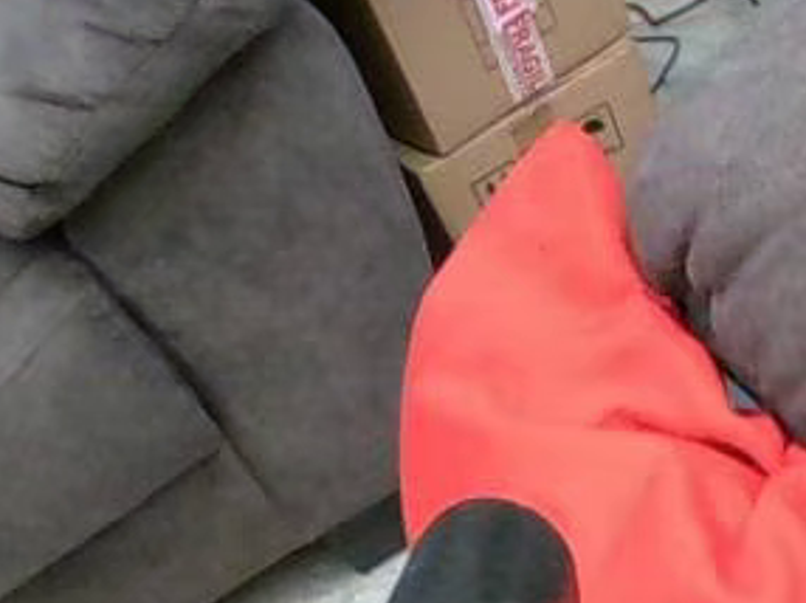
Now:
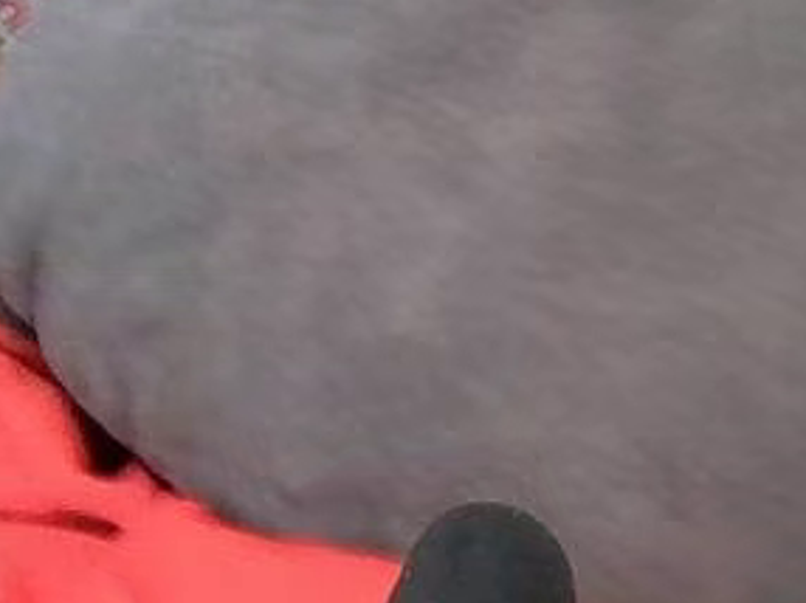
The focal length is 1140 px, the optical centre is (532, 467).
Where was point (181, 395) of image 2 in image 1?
out of view
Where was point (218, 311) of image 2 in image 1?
out of view
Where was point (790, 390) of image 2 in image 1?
out of view
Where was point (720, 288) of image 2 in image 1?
out of view
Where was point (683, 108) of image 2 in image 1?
out of view
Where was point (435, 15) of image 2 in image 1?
out of view
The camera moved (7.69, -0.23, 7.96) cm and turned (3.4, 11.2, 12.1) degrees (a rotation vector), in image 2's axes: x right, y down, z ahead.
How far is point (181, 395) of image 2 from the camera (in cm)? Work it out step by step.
Match in image 1: out of view, so can't triangulate
Estimated depth ≈ 18.5 cm
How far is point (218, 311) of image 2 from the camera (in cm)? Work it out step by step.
Match in image 1: out of view, so can't triangulate
Estimated depth ≈ 17.7 cm
